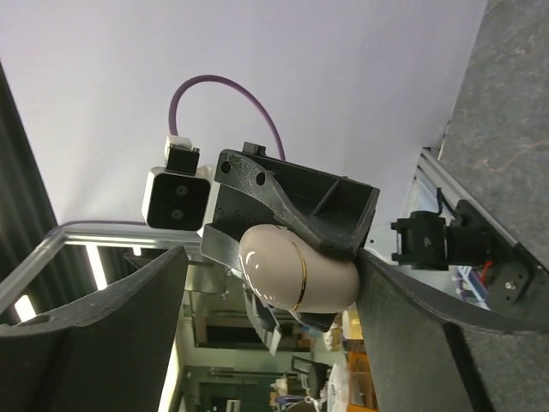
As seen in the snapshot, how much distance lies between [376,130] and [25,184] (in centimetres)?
233.3

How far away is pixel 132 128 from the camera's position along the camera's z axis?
0.75 m

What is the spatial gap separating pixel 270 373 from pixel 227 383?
61.1 centimetres

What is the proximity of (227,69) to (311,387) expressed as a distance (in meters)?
3.10

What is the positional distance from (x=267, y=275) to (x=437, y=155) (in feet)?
2.36

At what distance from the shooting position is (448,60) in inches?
26.44

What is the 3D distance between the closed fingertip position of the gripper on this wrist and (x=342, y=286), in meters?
0.04

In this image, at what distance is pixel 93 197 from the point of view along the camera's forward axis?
33.59 inches

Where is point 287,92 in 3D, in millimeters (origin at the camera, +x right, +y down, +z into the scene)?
(32, -243, 711)

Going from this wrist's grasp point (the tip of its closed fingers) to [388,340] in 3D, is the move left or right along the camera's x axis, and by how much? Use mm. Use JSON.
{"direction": "right", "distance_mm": 37}

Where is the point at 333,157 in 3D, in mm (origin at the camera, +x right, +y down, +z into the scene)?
(142, -115, 788)

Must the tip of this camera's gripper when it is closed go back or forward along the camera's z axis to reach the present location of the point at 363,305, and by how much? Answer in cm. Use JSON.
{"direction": "back", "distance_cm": 2.2}

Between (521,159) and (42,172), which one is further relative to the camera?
(42,172)

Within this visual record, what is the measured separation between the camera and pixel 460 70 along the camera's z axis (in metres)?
0.68

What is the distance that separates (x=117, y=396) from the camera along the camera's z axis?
0.264 ft

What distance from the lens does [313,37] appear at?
2.154 feet

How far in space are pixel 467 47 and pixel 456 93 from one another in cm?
9.3

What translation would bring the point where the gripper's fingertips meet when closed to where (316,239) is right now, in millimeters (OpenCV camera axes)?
(19, -8, -21)

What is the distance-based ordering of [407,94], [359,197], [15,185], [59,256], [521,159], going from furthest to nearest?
[59,256]
[15,185]
[407,94]
[521,159]
[359,197]

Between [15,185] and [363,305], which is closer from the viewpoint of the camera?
[363,305]

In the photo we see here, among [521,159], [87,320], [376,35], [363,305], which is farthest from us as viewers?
[376,35]

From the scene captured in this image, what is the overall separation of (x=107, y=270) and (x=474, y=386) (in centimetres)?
362.2

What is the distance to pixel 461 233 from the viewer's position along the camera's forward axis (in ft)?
1.66

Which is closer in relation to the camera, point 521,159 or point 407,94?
point 521,159

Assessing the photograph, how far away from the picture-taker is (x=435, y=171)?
70.4 centimetres

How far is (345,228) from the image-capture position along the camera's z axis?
0.476 feet

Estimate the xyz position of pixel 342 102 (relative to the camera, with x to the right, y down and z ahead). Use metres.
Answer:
(0.151, -0.224, 0.722)
